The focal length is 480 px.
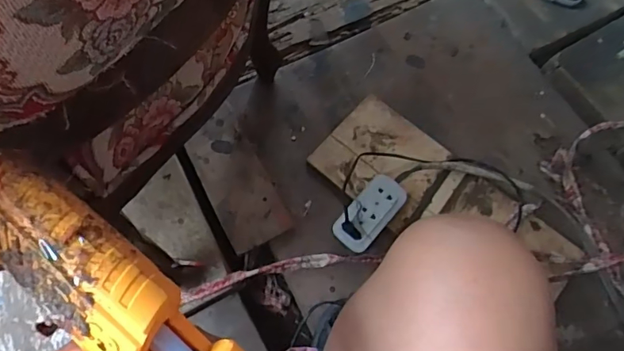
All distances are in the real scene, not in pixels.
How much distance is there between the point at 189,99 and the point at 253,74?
0.454 m

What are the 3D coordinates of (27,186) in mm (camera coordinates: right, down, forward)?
(-118, 5, 194)

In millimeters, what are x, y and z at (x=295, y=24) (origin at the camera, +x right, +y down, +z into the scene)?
(-32, -289, 907)

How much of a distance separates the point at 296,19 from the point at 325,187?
1.148ft

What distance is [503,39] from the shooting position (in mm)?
911

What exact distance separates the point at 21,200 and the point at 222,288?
20.64 inches

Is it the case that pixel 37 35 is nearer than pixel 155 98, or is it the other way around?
pixel 37 35

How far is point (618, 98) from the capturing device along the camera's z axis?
2.775 feet

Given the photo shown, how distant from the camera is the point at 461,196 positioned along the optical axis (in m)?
0.789

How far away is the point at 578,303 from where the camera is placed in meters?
0.760

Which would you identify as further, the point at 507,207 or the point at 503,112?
the point at 503,112

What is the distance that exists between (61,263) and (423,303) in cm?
20.9

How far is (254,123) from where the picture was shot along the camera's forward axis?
2.686ft

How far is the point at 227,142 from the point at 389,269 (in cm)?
50.0

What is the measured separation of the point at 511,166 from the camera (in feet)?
2.701

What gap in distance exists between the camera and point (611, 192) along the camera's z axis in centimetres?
84.4

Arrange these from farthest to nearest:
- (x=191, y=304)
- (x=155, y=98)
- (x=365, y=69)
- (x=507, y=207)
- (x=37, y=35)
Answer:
(x=365, y=69) → (x=507, y=207) → (x=191, y=304) → (x=155, y=98) → (x=37, y=35)

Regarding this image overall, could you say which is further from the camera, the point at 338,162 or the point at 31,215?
the point at 338,162

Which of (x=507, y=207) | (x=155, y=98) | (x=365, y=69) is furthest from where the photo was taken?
(x=365, y=69)

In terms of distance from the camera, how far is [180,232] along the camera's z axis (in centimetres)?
73.2

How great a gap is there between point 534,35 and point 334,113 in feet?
1.360

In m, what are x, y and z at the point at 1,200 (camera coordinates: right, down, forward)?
(-0.125, 0.010, 0.190)

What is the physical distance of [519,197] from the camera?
77.2cm
